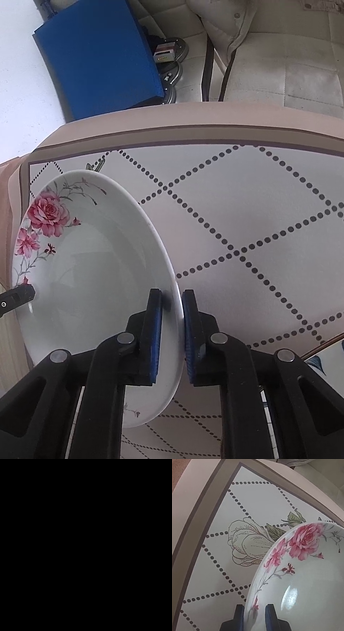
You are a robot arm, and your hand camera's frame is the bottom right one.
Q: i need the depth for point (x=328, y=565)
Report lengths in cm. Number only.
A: 15.0
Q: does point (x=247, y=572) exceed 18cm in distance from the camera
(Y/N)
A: N
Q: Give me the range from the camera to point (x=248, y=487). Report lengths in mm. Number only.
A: 159
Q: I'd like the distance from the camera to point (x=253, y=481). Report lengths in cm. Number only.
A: 16.2
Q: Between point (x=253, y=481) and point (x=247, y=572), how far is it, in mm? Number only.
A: 102
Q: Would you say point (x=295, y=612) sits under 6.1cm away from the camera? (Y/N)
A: N
